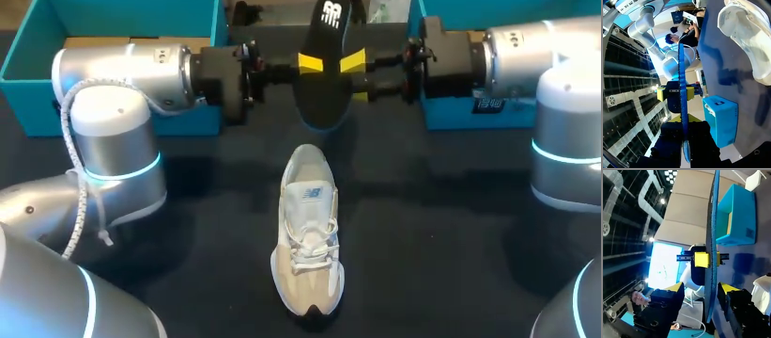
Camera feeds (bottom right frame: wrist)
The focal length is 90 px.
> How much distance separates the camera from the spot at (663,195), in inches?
Somewhere near 206.7 in.
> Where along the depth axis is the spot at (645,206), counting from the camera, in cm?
Depth: 450.3 cm.
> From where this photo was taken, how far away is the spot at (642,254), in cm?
Close to 572.3 cm.
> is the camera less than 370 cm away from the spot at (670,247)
yep
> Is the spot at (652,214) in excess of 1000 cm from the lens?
nope
